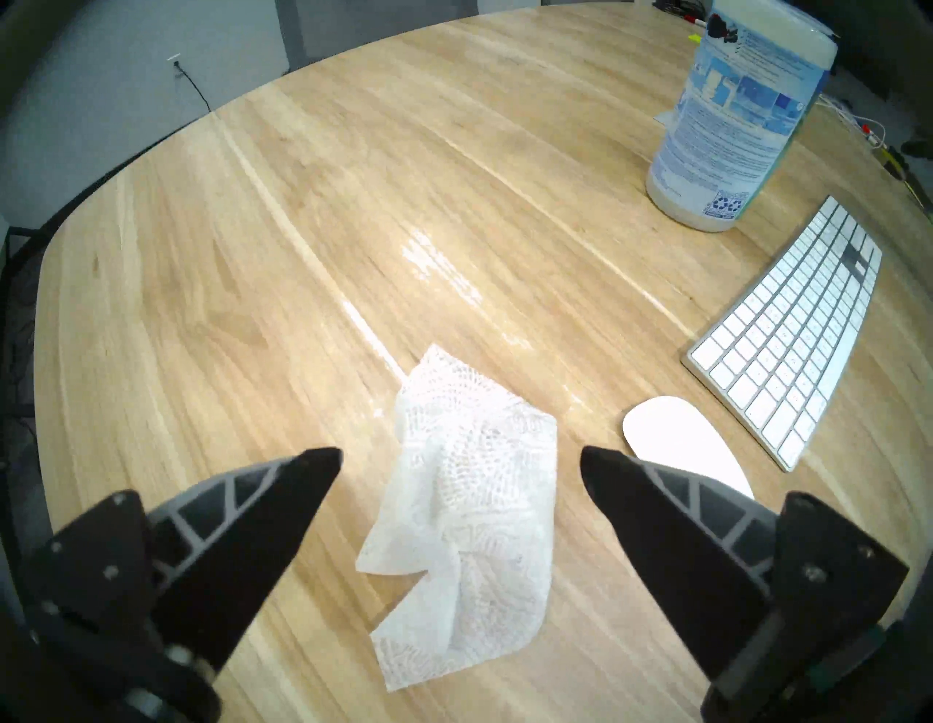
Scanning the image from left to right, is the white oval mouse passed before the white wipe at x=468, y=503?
no
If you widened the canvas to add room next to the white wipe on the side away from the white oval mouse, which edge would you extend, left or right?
left
